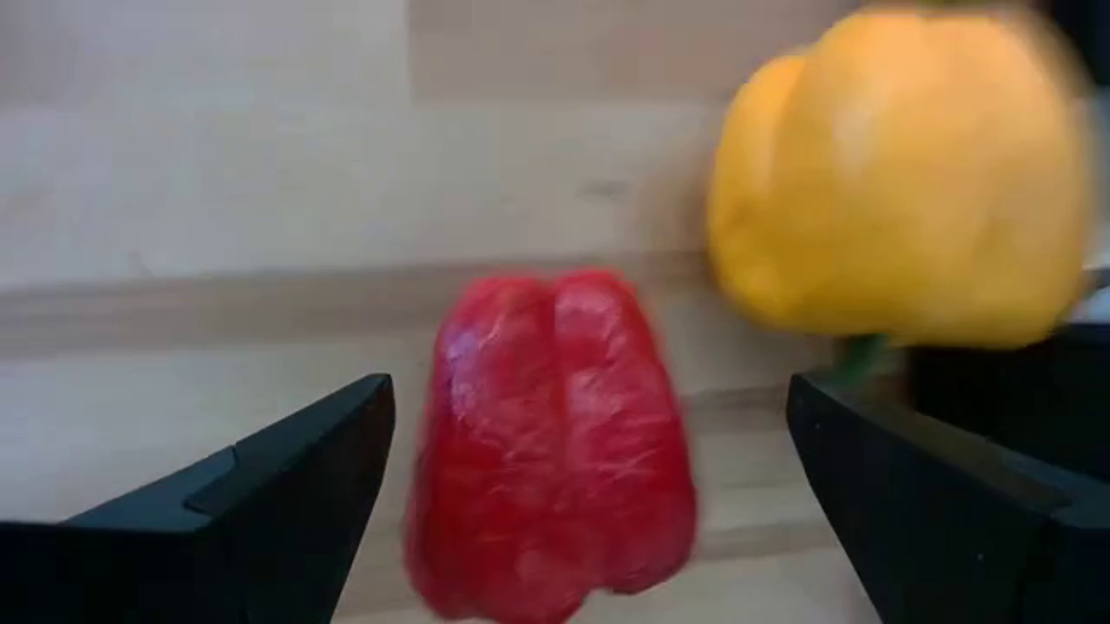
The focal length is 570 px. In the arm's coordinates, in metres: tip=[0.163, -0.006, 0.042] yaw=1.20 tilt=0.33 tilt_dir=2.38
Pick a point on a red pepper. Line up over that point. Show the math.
Red pepper: at (555, 441)
Spot straight below the gripper: (609, 407)
Error right in the picture ≈ -0.010 m
Error up in the picture ≈ -0.006 m
Picture right, in the arm's axes = (cos(yaw), sin(yaw)) = (cos(1.20), sin(1.20)) = (0.362, 0.932)
Picture up, in the arm's axes = (-sin(yaw), cos(yaw)) = (-0.932, 0.362)
Move = error right × picture right + error up × picture up = -0.010 × (0.362, 0.932) + (-0.006) × (-0.932, 0.362) = (0.002, -0.011) m
Goal = tip + move = (0.163, -0.006) + (0.002, -0.011) = (0.165, -0.017) m
Distance to move = √(0.002² + (-0.011)²) = 0.011 m
Lined up before the move (within 0.02 m)? 0.011 < 0.02, so yes
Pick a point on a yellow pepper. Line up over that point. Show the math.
Yellow pepper: at (904, 174)
Spot straight below the gripper: (609, 407)
Error right in the picture ≈ 0.059 m
Error up in the picture ≈ 0.047 m
Picture right, in the arm's axes = (cos(yaw), sin(yaw)) = (cos(1.20), sin(1.20)) = (0.362, 0.932)
Picture up, in the arm's axes = (-sin(yaw), cos(yaw)) = (-0.932, 0.362)
Move = error right × picture right + error up × picture up = 0.059 × (0.362, 0.932) + 0.047 × (-0.932, 0.362) = (-0.022, 0.072) m
Goal = tip + move = (0.163, -0.006) + (-0.022, 0.072) = (0.141, 0.066) m
Distance to move = √((-0.022)² + 0.072²) = 0.075 m
Lined up before the move (within 0.02 m)? 0.075 ≥ 0.02, so no
